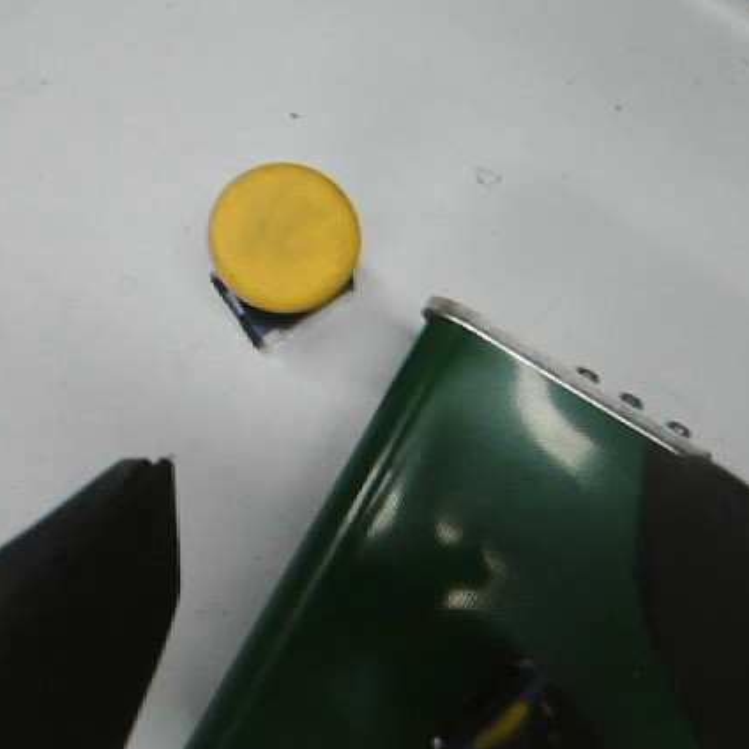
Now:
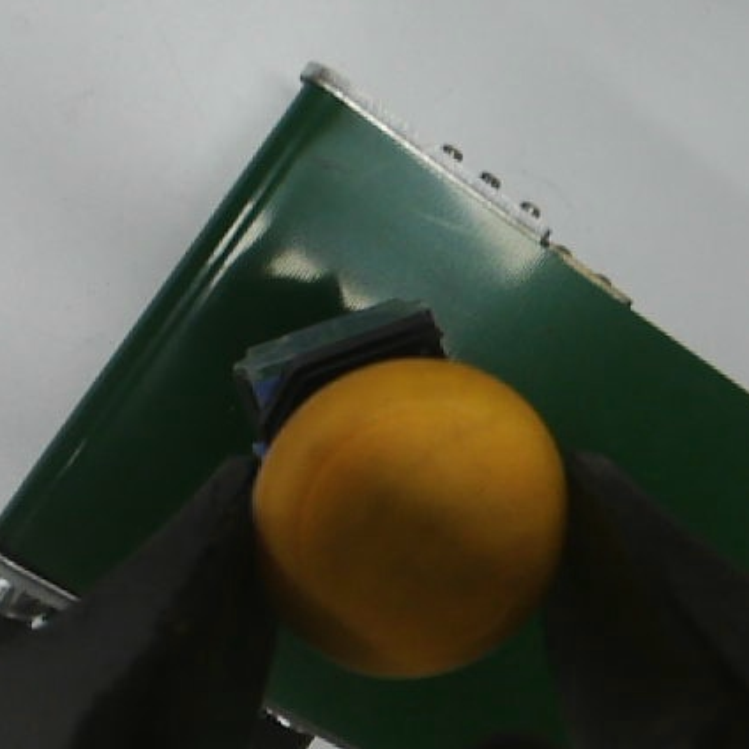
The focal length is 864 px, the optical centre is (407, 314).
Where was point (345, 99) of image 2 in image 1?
[474, 331]
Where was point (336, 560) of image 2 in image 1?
out of view
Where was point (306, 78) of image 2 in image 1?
[430, 313]
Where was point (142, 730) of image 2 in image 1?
on the gripper
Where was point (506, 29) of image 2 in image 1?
[604, 239]
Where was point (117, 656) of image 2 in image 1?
on the gripper
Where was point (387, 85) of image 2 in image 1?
[490, 306]
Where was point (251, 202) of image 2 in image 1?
[383, 451]
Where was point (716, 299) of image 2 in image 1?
out of view
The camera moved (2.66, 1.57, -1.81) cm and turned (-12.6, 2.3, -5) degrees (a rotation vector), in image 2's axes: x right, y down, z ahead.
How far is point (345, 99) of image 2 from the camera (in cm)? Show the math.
Same point in image 1: (474, 331)
Lens distortion: small
Without the rotation = (474, 331) rotated by (12.6, -2.3, 5) degrees = (447, 143)
Disparity in x = 447 − 345 = 102 px
Pixels from centre = 447 − 407 = 40 px
Depth = (focal length × move right − pixels from centre × move ahead) ÷ disparity = (864 × 2.66 − 40 × (-1.81)) ÷ 102 = (2298.24 − (-72.4)) ÷ 102 = 2370.64 ÷ 102 = 23.2 cm
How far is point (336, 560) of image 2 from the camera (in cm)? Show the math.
Same point in image 1: out of view, so can't triangulate
Depth ≈ 10.2 cm
